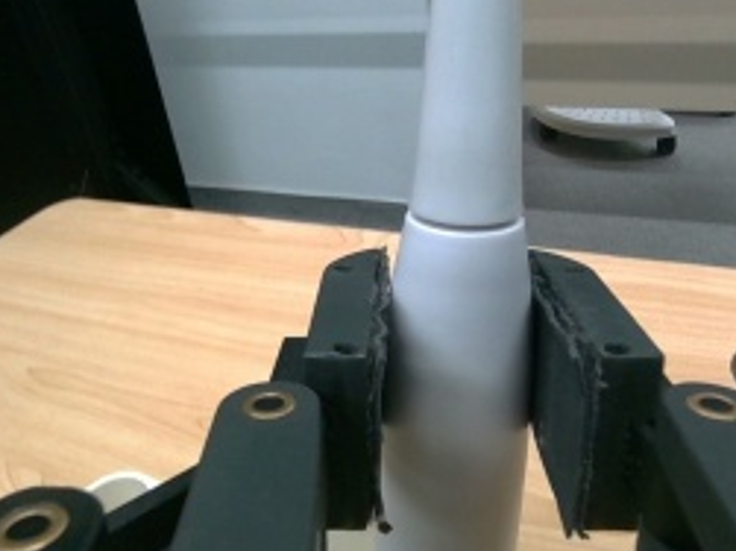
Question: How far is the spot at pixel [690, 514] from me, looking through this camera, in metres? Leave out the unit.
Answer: 0.060

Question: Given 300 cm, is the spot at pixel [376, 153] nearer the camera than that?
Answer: yes

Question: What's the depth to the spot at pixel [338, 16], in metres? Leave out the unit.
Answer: 1.318

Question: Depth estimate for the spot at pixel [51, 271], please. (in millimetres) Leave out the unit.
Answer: 464

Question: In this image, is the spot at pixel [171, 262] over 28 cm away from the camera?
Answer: yes

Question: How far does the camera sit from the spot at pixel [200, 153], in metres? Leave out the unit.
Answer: 1.683

